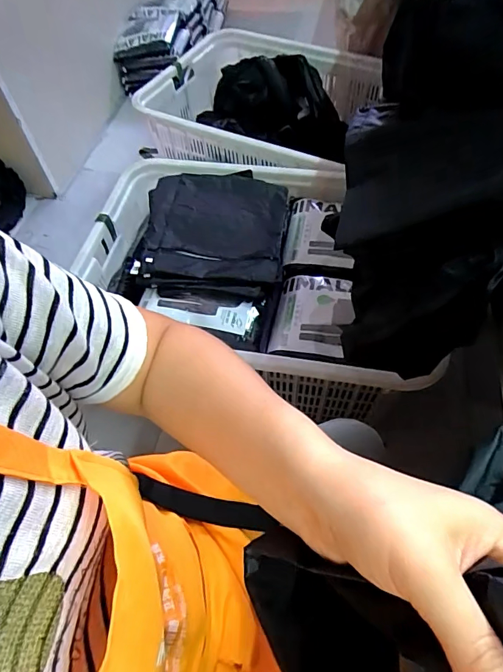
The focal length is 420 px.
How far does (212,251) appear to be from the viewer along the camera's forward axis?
0.948m

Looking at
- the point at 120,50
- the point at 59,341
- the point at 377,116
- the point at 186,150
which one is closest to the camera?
the point at 59,341

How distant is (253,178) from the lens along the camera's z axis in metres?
1.068

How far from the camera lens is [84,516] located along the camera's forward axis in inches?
9.20

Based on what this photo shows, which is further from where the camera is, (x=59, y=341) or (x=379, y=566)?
(x=59, y=341)

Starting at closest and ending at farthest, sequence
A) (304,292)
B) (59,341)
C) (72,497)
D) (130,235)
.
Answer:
(72,497)
(59,341)
(304,292)
(130,235)

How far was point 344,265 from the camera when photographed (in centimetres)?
96.4

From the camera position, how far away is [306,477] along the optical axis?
0.196 meters

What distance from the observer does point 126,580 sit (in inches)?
8.59

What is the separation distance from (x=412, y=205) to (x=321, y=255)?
63.4cm

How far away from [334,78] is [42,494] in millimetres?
1672

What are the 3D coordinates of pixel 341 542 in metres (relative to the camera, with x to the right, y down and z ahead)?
(0.038, 0.088, 0.180)

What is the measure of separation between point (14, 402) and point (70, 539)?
7.8cm

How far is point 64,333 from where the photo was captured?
0.847 ft

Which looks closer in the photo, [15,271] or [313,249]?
[15,271]

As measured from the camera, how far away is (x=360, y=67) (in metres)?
1.427

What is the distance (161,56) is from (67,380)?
6.201 feet

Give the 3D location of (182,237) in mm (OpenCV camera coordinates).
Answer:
(-159, -226, 975)

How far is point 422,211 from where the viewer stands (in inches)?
13.40

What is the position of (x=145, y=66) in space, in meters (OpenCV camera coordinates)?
(-0.446, -1.137, 1.786)

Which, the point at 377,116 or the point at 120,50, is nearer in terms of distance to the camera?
the point at 377,116

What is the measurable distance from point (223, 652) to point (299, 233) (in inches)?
33.15

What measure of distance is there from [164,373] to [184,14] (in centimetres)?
211.8
